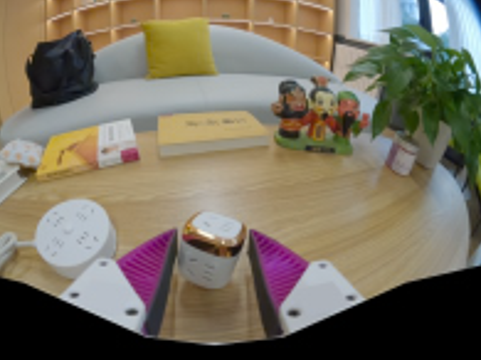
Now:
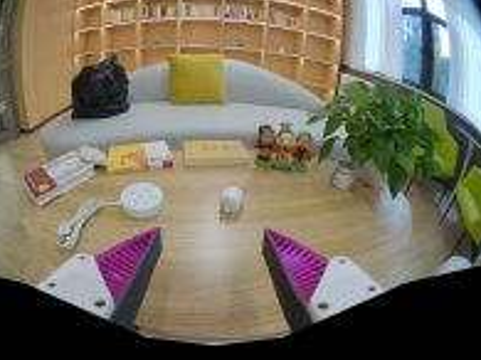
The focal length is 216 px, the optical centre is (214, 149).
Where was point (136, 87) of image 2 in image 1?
[106, 64]
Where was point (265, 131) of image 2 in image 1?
[292, 90]
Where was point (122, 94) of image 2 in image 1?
[86, 72]
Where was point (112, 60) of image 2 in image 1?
[76, 34]
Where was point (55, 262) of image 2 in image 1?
out of view
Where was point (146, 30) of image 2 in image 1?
[122, 10]
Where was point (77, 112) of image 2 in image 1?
[36, 100]
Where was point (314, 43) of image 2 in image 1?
[305, 13]
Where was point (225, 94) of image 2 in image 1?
[214, 64]
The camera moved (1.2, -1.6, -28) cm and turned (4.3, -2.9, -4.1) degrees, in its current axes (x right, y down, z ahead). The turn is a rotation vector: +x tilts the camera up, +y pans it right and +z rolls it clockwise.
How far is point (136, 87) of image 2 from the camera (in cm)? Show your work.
Same point in image 1: (106, 64)
Lens distortion: too large to triangulate
Depth by eye ≈ 145.4 cm
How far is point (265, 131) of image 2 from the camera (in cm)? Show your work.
Same point in image 1: (292, 90)
Lens distortion: too large to triangulate
Depth by eye ≈ 64.1 cm
